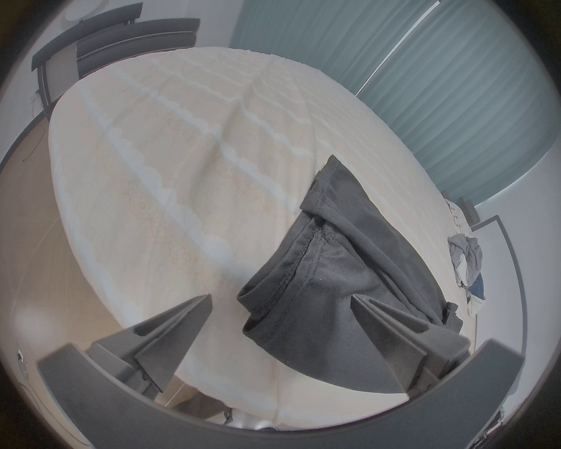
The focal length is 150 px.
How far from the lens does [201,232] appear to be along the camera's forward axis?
0.320 feet

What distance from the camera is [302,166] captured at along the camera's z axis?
16.9 cm

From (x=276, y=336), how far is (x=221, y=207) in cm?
9.9

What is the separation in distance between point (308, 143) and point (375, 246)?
15.8 centimetres

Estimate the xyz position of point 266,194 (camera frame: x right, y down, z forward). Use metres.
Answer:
(-0.012, -0.026, 0.132)

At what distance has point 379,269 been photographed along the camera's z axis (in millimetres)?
139

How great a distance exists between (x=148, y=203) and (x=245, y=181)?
8.0 cm

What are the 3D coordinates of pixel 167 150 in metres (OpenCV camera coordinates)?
(-0.100, -0.066, 0.108)

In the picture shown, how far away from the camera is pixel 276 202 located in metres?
0.134

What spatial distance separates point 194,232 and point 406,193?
1.509 feet

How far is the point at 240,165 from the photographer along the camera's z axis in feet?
0.435

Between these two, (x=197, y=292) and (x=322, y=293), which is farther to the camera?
(x=322, y=293)

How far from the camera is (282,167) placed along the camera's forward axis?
15.4 cm

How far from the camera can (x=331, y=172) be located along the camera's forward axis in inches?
6.59

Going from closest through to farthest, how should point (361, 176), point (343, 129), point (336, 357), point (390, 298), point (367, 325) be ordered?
point (367, 325) < point (336, 357) < point (390, 298) < point (361, 176) < point (343, 129)

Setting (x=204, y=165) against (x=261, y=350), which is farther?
(x=204, y=165)

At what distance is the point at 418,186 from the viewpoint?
444 mm

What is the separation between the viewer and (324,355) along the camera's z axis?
0.292ft

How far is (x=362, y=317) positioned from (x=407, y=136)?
67.60 inches

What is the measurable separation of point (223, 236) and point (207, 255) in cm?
1.7

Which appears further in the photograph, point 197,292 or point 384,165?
point 384,165

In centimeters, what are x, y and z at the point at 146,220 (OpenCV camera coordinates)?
(-9.2, -0.3, 8.4)

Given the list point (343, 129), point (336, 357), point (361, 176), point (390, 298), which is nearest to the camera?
point (336, 357)
